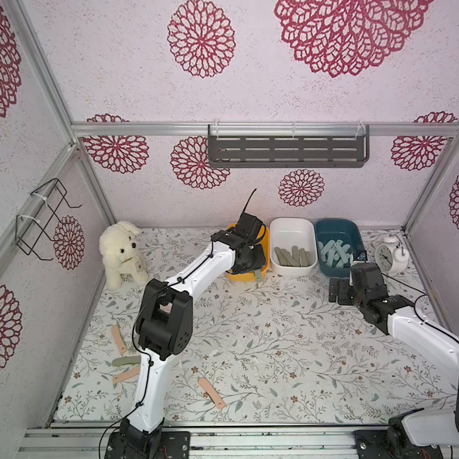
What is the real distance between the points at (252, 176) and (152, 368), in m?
0.743
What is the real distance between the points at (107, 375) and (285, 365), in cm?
50.6
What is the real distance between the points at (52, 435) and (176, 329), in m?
0.542
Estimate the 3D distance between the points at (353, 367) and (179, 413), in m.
0.497
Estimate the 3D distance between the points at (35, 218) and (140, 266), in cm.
33.8
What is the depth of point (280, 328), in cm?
96.3
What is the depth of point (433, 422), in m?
0.569
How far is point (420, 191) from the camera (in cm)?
114.0
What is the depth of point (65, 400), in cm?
83.0
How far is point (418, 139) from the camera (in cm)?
99.7
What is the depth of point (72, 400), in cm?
83.1
